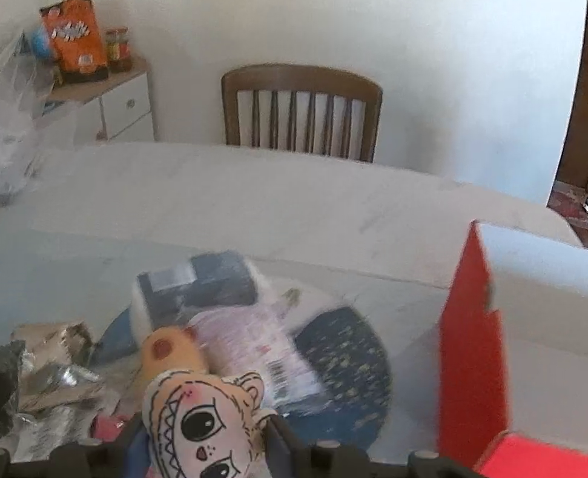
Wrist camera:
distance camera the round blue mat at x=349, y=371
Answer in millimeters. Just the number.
349
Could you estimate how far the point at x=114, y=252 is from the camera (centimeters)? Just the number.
47.0
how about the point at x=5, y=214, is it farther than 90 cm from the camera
nope
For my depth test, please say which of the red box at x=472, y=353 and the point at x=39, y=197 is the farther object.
point at x=39, y=197
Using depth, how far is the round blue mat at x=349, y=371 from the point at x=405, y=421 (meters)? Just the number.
0.063
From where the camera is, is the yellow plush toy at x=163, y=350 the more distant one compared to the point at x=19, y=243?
nope
